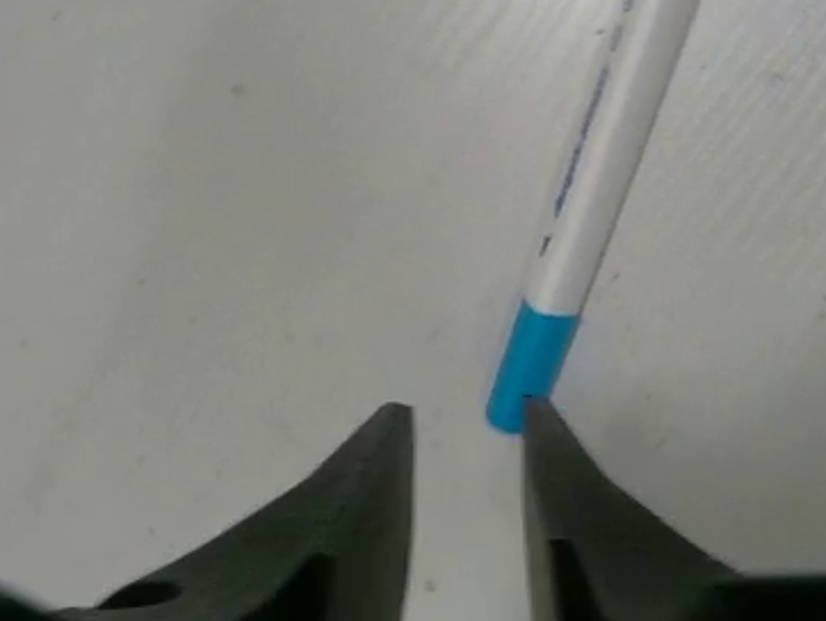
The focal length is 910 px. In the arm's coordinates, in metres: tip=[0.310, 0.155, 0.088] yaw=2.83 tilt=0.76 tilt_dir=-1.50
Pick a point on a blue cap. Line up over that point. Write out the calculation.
Blue cap: at (544, 336)
Spot straight below the gripper: (560, 345)
Gap right in the picture ≈ -0.004 m
Gap up in the picture ≈ 0.002 m
Picture right, in the arm's axes = (cos(yaw), sin(yaw)) = (cos(2.83), sin(2.83)) = (-0.952, 0.307)
Picture up, in the arm's axes = (-sin(yaw), cos(yaw)) = (-0.307, -0.952)
Move = gap right × picture right + gap up × picture up = -0.004 × (-0.952, 0.307) + 0.002 × (-0.307, -0.952) = (0.003, -0.003) m
Goal = tip + move = (0.310, 0.155) + (0.003, -0.003) = (0.313, 0.152) m
Distance to move = √(0.003² + (-0.003)²) = 0.004 m
Lined up to begin with (within 0.02 m)? 0.004 < 0.02, so yes
